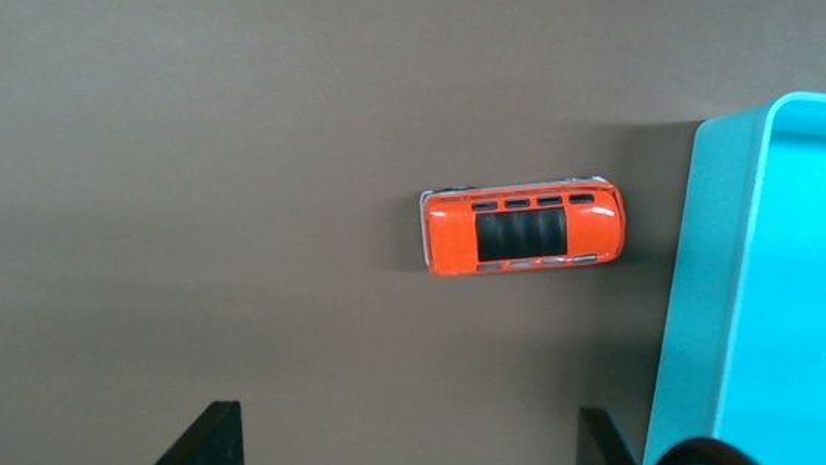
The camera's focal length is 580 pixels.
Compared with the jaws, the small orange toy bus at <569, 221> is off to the right.
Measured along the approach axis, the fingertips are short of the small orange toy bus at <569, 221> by 16.1 cm.
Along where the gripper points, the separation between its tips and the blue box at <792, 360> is 20.8 cm.
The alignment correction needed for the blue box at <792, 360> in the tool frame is 24.1 cm to the right and 6.7 cm down.
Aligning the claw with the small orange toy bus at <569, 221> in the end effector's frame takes 7.8 cm to the right and 3.4 cm up.
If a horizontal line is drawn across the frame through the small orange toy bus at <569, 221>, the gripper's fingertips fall below it.
